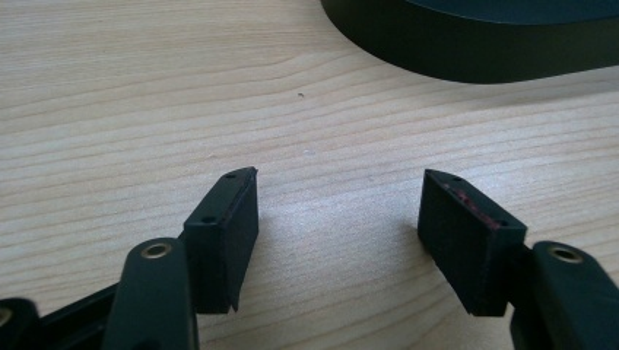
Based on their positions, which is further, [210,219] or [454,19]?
[454,19]

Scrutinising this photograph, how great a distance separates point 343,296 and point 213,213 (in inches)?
2.02

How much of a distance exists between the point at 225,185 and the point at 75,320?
40mm

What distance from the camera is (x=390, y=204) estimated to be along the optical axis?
4.43 inches

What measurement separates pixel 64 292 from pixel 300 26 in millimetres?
148

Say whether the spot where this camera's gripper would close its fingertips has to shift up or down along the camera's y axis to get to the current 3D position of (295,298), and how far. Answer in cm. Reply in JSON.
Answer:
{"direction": "down", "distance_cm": 3.0}

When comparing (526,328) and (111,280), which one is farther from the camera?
(111,280)

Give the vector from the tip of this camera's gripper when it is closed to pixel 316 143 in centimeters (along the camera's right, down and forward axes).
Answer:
(-0.7, -2.0, 1.2)

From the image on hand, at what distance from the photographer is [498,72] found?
0.137 m

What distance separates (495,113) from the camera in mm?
134

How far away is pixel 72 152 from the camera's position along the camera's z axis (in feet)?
0.402

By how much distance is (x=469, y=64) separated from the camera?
0.135 meters

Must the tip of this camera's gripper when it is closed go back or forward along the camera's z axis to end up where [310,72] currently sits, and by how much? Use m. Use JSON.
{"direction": "forward", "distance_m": 0.033}

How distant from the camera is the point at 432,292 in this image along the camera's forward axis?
9.8cm

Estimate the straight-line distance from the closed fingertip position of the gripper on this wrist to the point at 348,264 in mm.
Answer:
24

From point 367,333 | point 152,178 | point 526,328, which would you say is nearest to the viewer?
point 526,328

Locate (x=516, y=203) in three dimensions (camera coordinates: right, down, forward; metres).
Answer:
(0.074, 0.010, 0.113)

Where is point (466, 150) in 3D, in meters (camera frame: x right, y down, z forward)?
(0.062, -0.010, 0.125)

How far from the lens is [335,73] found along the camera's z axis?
146 millimetres

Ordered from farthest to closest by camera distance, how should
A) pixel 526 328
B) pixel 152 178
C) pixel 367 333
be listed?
pixel 152 178, pixel 367 333, pixel 526 328

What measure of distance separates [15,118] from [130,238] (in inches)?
3.18

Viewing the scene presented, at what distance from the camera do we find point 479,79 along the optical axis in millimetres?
141

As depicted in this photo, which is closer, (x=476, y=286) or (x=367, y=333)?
(x=476, y=286)

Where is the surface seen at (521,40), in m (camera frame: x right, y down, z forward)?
(0.083, -0.053, 0.122)

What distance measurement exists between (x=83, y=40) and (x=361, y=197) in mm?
157

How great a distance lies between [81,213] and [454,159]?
0.453 ft

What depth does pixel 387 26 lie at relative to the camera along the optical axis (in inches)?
5.37
